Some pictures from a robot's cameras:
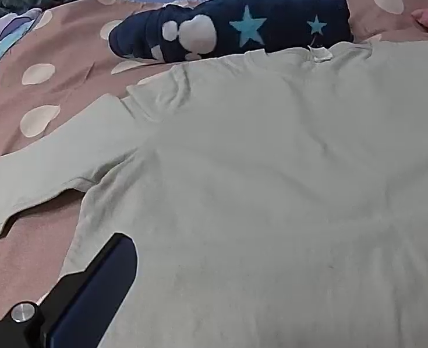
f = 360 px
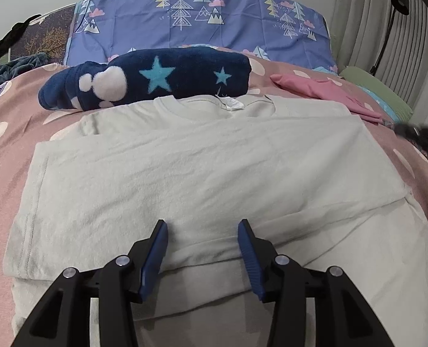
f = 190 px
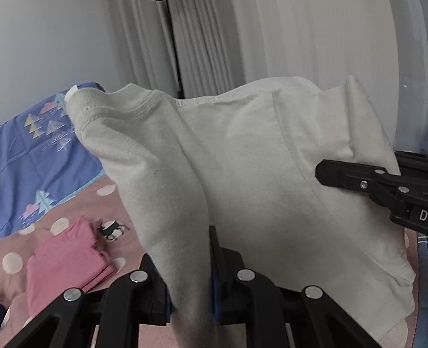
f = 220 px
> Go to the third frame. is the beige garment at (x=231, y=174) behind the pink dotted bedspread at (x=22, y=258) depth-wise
No.
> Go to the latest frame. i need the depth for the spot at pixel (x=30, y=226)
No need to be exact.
It's about 53 cm away.
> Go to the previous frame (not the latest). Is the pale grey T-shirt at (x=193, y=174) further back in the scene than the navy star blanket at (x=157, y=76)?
No.
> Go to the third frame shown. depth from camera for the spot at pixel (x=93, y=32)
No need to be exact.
It's roughly 110 cm from the lens.
